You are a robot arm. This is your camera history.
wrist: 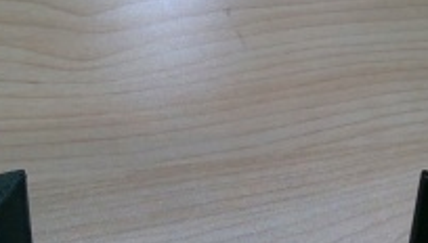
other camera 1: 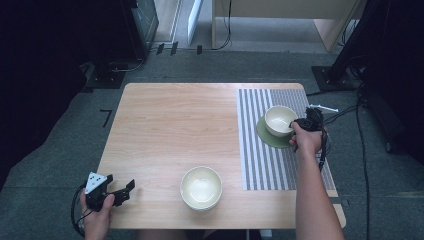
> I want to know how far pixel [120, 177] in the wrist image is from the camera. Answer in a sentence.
Pixel [120, 177] in the wrist image is at a depth of 130mm.
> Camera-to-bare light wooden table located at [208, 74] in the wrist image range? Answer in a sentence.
Along the camera's viewing axis, the bare light wooden table located at [208, 74] in the wrist image is 165mm out.
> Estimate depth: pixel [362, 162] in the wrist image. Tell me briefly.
The depth of pixel [362, 162] in the wrist image is 153mm.
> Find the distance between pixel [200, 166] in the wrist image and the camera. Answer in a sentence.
The z-distance from the camera to pixel [200, 166] in the wrist image is 138mm.
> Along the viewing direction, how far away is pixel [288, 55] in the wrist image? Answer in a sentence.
From where the picture was taken, pixel [288, 55] in the wrist image is about 180mm away.
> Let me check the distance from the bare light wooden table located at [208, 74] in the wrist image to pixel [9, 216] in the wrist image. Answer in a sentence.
Measured in 3D, the distance from the bare light wooden table located at [208, 74] in the wrist image to pixel [9, 216] in the wrist image is 98mm.
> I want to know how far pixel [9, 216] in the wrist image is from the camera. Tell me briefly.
Pixel [9, 216] in the wrist image sits 79mm from the camera.
